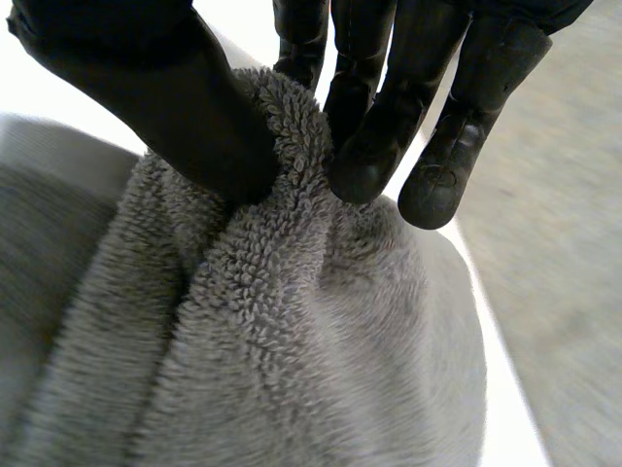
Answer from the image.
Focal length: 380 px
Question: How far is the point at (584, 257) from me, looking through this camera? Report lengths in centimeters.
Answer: Estimated at 54.2cm.

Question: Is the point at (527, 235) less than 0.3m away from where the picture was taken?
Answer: no

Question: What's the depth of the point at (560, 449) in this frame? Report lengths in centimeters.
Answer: About 50.3cm from the camera.

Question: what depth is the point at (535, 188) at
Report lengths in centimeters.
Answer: Looks like 60.1cm.

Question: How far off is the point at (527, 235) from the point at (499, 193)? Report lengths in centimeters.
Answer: Around 8.5cm.

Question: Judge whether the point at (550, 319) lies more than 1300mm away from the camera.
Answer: no

